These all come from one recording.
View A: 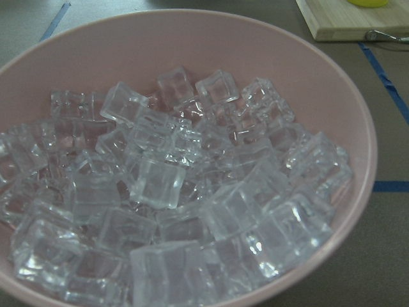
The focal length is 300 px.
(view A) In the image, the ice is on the left.
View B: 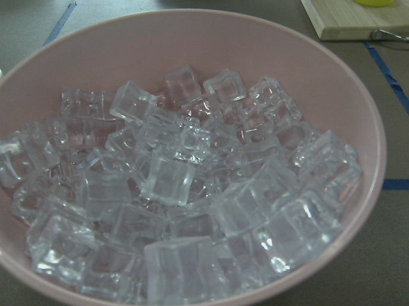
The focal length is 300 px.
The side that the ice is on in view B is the left.
